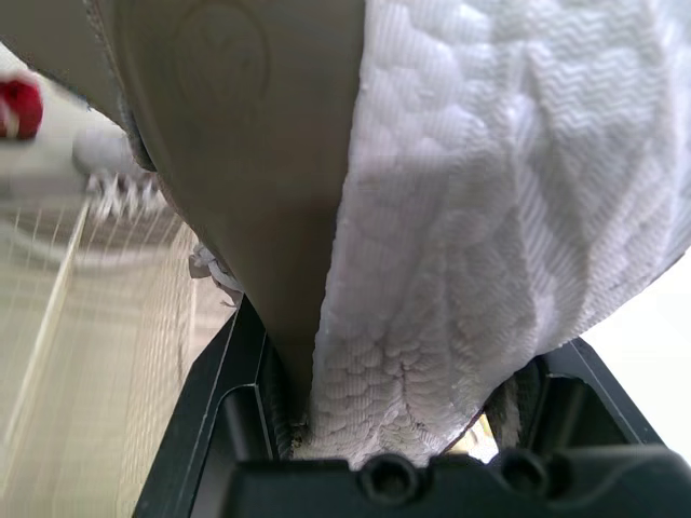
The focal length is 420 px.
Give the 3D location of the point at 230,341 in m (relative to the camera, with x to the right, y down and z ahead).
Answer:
(-0.020, 0.014, 0.072)

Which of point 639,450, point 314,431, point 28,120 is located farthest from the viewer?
point 28,120

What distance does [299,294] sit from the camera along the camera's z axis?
2.49 inches

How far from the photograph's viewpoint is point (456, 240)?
0.203 ft

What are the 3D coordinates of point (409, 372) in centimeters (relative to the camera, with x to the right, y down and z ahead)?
(1.0, 1.8, 6.6)

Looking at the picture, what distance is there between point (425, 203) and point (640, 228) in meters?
0.035

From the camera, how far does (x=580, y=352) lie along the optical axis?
69mm

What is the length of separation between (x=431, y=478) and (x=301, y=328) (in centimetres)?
2.8

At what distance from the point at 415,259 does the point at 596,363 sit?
36mm

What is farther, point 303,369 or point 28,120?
point 28,120

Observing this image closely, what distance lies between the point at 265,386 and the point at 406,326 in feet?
0.080

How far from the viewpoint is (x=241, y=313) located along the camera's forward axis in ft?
0.253

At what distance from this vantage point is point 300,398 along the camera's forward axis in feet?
0.254

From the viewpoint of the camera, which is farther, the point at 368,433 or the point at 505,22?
the point at 368,433

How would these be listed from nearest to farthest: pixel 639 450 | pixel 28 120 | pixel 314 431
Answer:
1. pixel 639 450
2. pixel 314 431
3. pixel 28 120

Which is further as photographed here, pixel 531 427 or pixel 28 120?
pixel 28 120

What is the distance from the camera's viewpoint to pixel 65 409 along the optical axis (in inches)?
13.54

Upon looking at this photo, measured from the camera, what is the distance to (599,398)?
0.061 meters

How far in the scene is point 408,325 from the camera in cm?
6.0

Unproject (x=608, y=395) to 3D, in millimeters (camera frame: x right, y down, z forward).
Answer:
(39, 21, 62)

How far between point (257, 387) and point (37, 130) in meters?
0.565

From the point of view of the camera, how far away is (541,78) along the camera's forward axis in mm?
56
